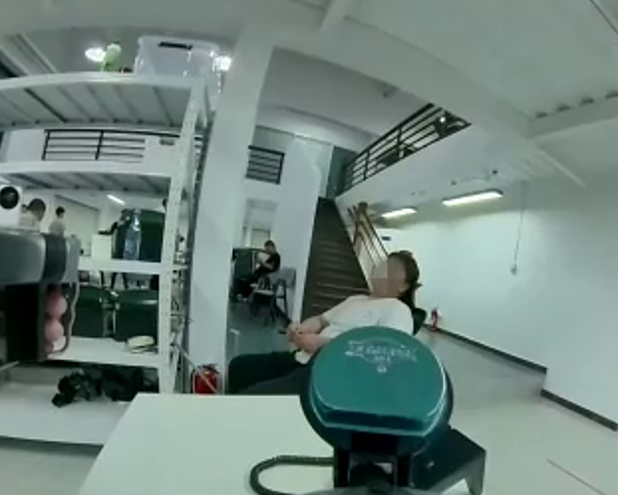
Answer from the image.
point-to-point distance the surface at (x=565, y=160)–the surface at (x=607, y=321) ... 6.0 ft.
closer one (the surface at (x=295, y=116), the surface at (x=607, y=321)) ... The surface at (x=607, y=321).
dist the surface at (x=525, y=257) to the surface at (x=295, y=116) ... 20.2 ft.
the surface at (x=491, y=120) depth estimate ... 7.7 ft.
